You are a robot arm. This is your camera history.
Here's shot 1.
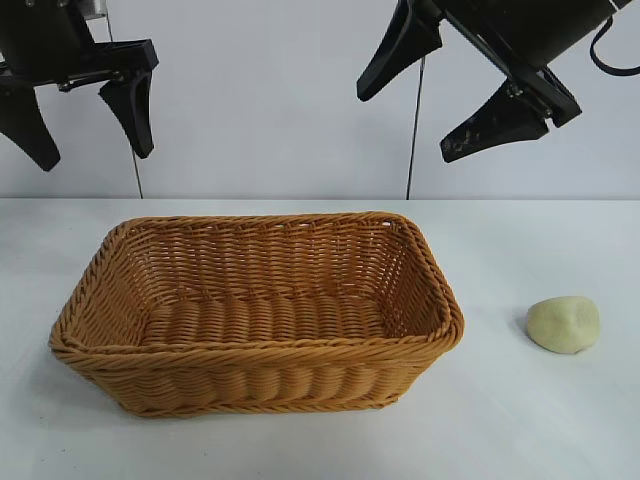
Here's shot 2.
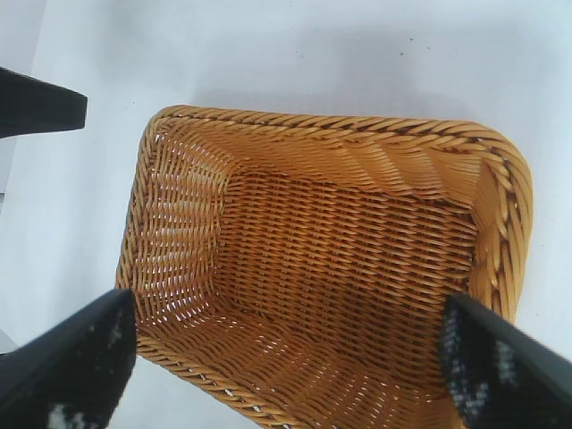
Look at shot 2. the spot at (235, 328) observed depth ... 360 mm
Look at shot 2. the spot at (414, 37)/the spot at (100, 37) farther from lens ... The spot at (100, 37)
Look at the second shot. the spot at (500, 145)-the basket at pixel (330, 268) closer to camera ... The spot at (500, 145)
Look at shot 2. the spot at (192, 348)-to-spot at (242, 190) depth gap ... 66 mm
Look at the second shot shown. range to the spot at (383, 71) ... 346 mm
